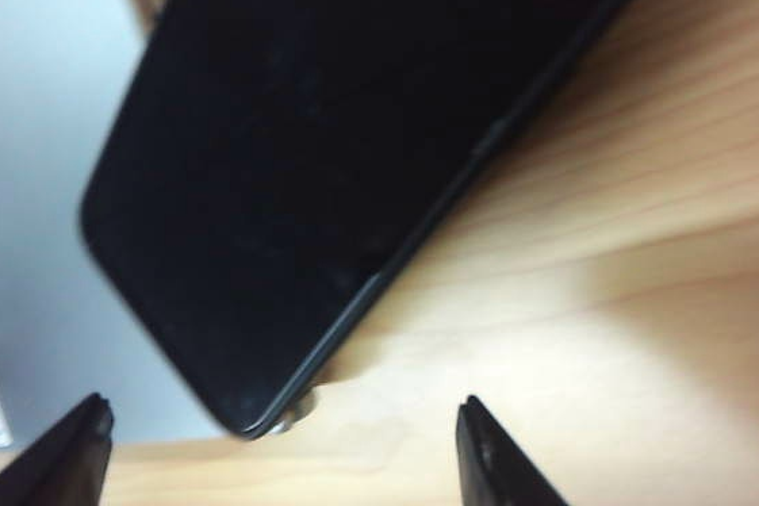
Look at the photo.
If we only count the gripper's forward direction, how far is the silver Dell laptop from the fingertips (meters)? -> Roughly 0.133 m
am I lined up on the black phone seen at column 372, row 15 to within 0.023 m
Answer yes or no. -> No
What forward advance puts the fingertips level with the black phone seen at column 372, row 15 (meters)? -> Roughly 0.054 m
Find how much the silver Dell laptop is above or below the end effector axis, per the wrist camera. (in meters) -> 0.015 m up
